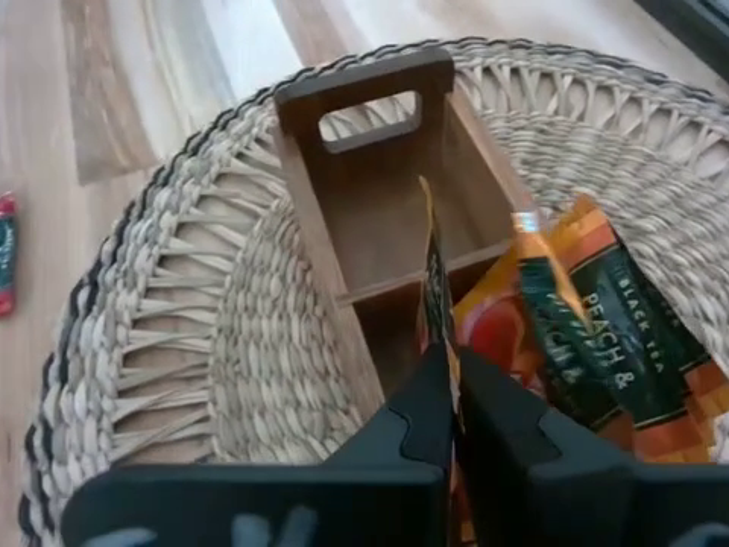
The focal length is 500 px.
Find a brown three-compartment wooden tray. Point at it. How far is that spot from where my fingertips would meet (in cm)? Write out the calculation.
Where the fingertips would meet: pixel (450, 360), depth ≈ 10.9 cm
Brown three-compartment wooden tray: pixel (351, 175), depth ≈ 22.0 cm
Ahead = object depth - fingertip depth = 22.0 - 10.9 = 11.1 cm
Right of the fingertips ≈ -3.3 cm
Down from the fingertips ≈ -6.3 cm
Distance = √(ahead² + right² + down²) = √(11.1² + (-3.3)² + (-6.3)²) = 13.2 cm
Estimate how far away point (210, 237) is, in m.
0.227
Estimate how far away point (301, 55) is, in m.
0.298
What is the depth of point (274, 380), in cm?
19.0
